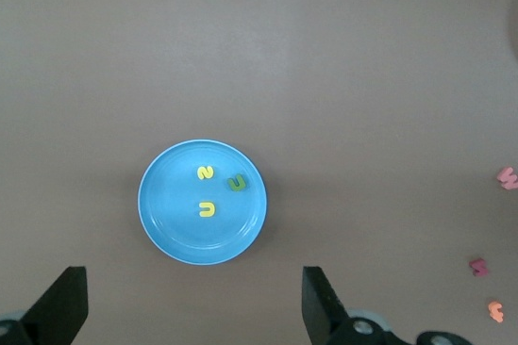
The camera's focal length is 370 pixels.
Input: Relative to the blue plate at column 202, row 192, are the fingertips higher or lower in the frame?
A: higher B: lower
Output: B
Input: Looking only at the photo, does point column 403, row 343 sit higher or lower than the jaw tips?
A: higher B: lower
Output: B
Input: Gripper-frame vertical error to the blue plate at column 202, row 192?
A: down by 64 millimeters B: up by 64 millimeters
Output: A
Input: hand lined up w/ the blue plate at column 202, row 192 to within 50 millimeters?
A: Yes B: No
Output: B
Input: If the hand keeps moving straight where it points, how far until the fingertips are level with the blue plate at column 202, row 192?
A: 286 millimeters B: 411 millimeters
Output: B
